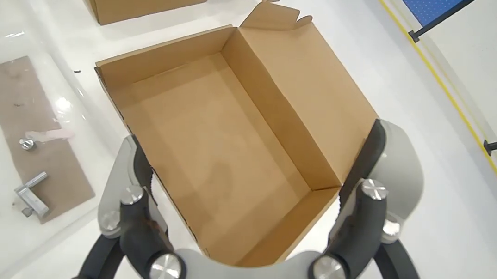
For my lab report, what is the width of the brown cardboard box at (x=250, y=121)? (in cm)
roughly 31.8 cm
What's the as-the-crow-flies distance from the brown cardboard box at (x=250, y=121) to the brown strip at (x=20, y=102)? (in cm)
roughly 33.0 cm
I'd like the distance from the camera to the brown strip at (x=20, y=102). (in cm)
roughly 26.0 cm
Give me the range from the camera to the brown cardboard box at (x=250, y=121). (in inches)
roughly 15.3 in
